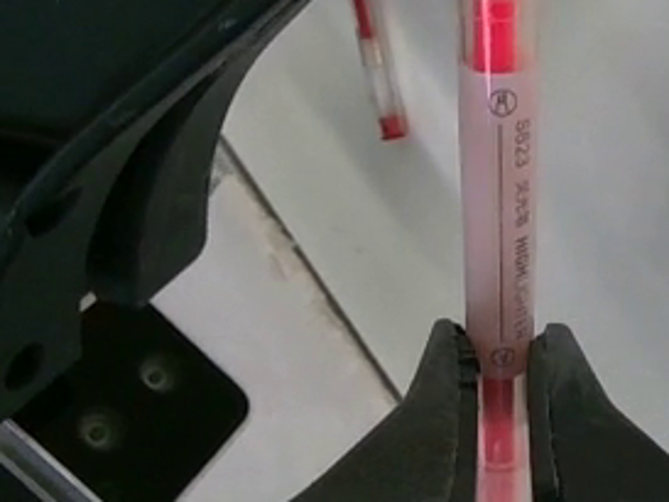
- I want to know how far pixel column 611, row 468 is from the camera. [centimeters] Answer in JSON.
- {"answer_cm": 8}
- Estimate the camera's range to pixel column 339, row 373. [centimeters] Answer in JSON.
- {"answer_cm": 37}
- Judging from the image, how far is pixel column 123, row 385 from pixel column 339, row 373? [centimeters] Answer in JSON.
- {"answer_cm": 17}
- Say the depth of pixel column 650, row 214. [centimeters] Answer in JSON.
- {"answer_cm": 26}
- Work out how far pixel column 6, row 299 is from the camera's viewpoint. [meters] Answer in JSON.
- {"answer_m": 0.14}
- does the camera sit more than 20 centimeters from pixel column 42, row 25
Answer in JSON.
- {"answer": false}
